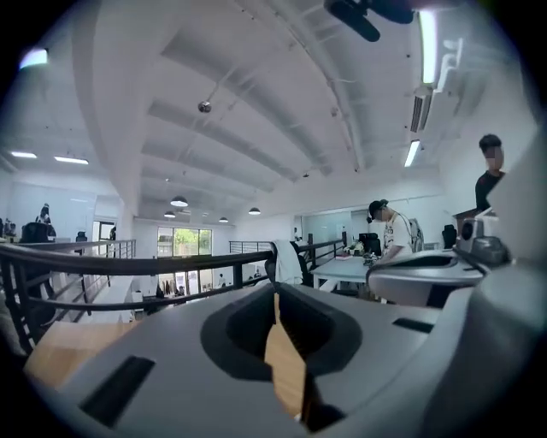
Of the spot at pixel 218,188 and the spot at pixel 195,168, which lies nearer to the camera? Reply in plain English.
Between the spot at pixel 218,188 and the spot at pixel 195,168, the one that comes first in depth is the spot at pixel 195,168.
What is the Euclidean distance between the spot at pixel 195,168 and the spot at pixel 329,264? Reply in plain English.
The Euclidean distance from the spot at pixel 195,168 to the spot at pixel 329,264 measures 4.75 meters.
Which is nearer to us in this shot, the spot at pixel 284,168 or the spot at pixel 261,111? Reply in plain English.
Comparing the spot at pixel 284,168 and the spot at pixel 261,111, the smaller distance from the camera belongs to the spot at pixel 261,111.
